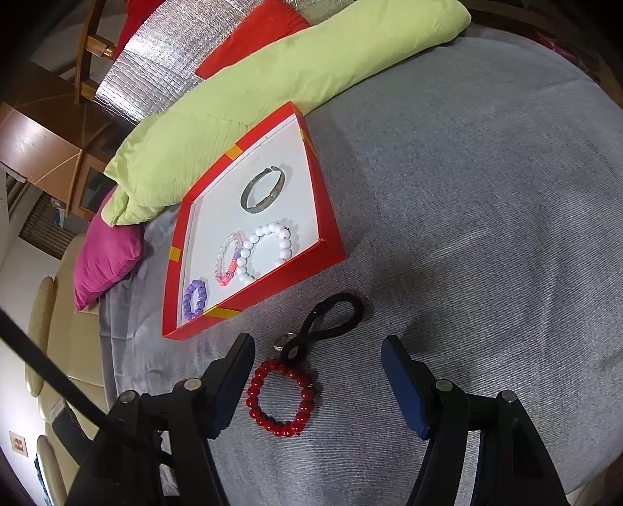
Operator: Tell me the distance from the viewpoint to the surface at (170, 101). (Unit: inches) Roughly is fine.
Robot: The camera is 25 inches from the surface at (170, 101).
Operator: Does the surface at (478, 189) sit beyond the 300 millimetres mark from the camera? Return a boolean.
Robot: false
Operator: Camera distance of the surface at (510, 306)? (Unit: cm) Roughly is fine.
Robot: Roughly 10 centimetres from the viewpoint.
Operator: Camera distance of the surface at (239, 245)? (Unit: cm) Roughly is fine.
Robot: Approximately 24 centimetres.
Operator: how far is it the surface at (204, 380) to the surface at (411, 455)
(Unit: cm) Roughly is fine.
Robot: ~12 centimetres
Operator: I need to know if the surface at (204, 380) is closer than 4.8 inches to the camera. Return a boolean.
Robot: true
